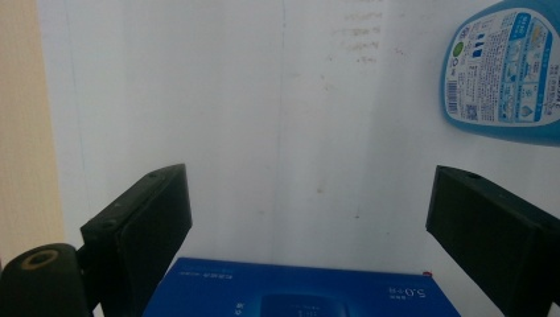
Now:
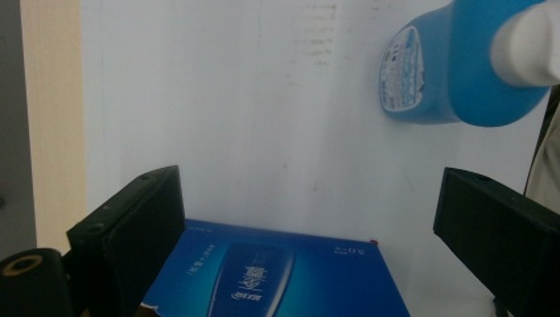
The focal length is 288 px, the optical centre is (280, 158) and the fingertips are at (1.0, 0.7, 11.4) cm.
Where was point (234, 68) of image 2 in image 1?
[253, 68]
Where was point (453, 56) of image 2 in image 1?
out of view
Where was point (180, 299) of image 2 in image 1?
out of view
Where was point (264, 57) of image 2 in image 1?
[292, 53]
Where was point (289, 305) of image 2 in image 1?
out of view
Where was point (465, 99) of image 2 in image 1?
out of view
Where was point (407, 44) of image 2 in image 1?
[513, 34]
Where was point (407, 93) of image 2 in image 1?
[516, 104]
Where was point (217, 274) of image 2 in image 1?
out of view
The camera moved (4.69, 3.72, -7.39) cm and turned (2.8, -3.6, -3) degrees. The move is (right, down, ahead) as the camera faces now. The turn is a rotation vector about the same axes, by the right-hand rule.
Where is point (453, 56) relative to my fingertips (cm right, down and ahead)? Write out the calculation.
In image 1: out of view, so can't triangulate
Depth by eye ≈ 16.3 cm
Right of the camera ≈ 9.9 cm
Down from the camera ≈ -5.9 cm
Offset = (right, down, depth) - fingertips = (9.9, -5.9, 16.3) - (1.0, 0.7, 11.4) = (8.9, -6.6, 4.9) cm
Would closing now pinch that exact spot? no
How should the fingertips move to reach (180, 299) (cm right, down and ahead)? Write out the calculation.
In image 1: out of view, so can't triangulate
Depth by eye ≈ 22.5 cm
Right of the camera = (x - centre x) × depth / focal length = (180 - 280) × 22.5 / 288 = -7.8 cm
Down from the camera = (y - centre y) × depth / focal length = (299 - 158) × 22.5 / 288 = 11.0 cm
Offset = (right, down, depth) - fingertips = (-7.8, 11.0, 22.5) - (1.0, 0.7, 11.4) = (-8.8, 10.3, 11.1) cm
Would closing now pinch that exact spot? no
